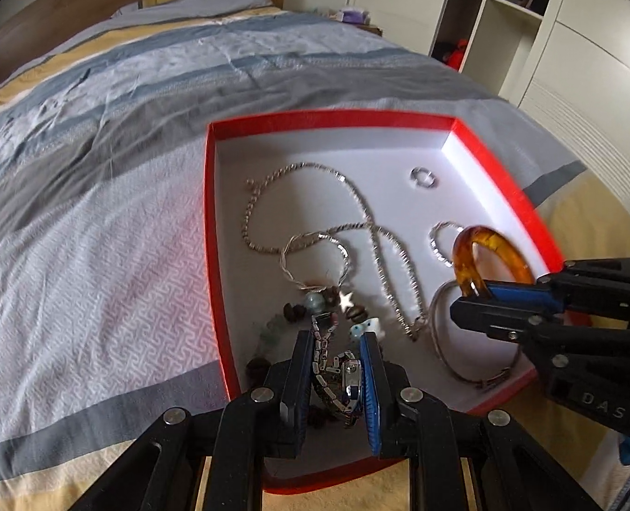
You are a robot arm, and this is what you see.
Prompt: Say whether the surface at (363, 451) sits closer to the lens than the surface at (347, 282) does.
1: No
2: Yes
Response: 2

Prompt: Please verify whether the lens is less than 0.06 m from the silver link watch at (347, 379).
1: No
2: Yes
Response: 1

Prompt: the surface at (424, 72) vs the surface at (459, 198), which is further away
1: the surface at (459, 198)
2: the surface at (424, 72)
Response: 2

Prompt: I'm trying to figure out if the surface at (398, 284) or the surface at (116, 138) is closer to the camera. Which?
1: the surface at (116, 138)
2: the surface at (398, 284)
Response: 2

Prompt: How far does the surface at (164, 99) lie from the point of view of this shot?
1: 0.43 m
2: 0.65 m
3: 0.29 m
Response: 3

